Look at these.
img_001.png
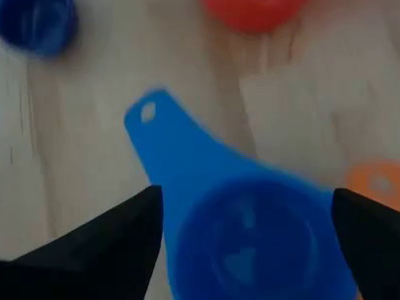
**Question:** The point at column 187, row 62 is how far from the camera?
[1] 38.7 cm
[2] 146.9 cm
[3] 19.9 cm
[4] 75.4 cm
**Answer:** 3

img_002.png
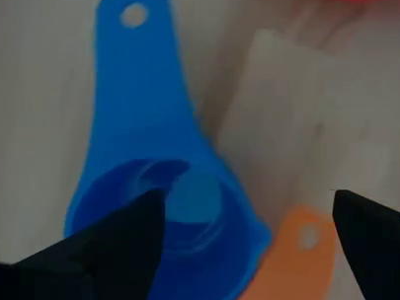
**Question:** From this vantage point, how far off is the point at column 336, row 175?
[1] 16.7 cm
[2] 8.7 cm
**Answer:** 1

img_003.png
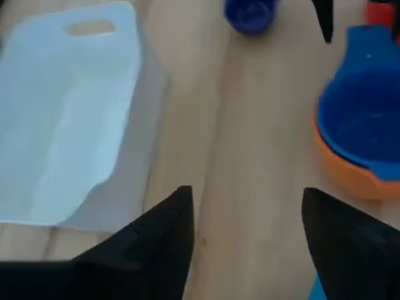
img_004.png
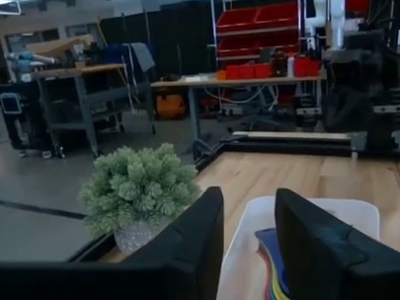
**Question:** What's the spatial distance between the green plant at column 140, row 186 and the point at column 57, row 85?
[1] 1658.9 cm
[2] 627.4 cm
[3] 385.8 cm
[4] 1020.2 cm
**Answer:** 3

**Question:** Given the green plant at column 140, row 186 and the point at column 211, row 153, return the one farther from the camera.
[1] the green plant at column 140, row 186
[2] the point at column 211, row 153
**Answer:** 2

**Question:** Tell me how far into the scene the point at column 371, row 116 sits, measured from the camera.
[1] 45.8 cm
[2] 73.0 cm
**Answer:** 1

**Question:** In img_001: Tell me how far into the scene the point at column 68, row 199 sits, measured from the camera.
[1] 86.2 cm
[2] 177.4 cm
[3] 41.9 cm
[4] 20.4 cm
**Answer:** 4

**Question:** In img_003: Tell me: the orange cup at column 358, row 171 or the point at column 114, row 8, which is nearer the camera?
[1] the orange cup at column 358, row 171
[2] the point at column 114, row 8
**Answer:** 1

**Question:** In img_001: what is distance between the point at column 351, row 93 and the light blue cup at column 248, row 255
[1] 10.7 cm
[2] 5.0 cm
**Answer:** 1

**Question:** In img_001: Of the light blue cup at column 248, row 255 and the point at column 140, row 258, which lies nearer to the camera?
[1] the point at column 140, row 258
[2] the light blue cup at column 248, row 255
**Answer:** 1

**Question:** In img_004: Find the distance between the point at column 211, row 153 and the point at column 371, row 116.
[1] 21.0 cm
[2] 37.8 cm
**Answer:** 2

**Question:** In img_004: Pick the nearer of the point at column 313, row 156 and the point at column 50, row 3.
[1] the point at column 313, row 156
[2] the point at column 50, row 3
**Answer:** 1

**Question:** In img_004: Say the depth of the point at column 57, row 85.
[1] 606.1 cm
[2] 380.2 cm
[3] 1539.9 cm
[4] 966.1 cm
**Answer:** 2

